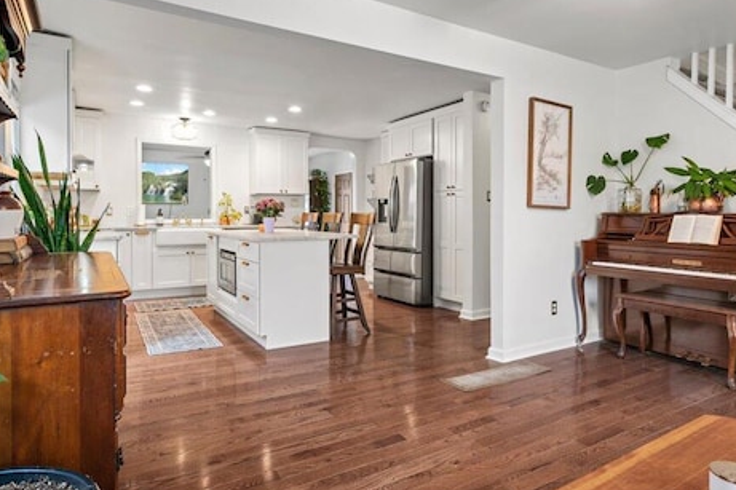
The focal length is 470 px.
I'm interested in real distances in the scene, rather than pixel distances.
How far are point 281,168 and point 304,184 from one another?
44 cm

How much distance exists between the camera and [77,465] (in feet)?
3.75

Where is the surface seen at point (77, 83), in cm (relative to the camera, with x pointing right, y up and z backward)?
(-291, 162, -457)

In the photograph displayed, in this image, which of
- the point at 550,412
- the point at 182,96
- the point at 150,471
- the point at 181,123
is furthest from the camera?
the point at 181,123

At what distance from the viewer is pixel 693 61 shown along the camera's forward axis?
3595mm

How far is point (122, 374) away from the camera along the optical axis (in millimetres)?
1436

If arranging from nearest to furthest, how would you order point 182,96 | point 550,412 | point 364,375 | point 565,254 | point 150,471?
point 150,471 < point 550,412 < point 364,375 < point 565,254 < point 182,96

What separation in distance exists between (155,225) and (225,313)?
229cm

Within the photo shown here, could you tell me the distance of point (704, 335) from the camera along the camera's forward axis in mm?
3485

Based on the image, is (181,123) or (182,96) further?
(181,123)

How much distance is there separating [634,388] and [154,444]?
9.26ft

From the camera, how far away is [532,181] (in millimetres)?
3646

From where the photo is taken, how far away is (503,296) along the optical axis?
3.59 metres

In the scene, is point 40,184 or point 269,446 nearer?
point 269,446

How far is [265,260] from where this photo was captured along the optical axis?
3.85m

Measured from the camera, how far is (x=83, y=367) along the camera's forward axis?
113 cm

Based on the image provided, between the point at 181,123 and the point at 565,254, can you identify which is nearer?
the point at 565,254

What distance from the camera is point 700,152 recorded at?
365 centimetres

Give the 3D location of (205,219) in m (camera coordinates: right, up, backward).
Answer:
(-2.38, 0.38, -6.81)

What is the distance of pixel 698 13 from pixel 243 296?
3983mm

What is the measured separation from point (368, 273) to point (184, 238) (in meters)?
3.15

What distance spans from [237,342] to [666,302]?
11.0 feet

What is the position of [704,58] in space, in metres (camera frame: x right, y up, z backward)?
(2.76, 1.53, -3.73)
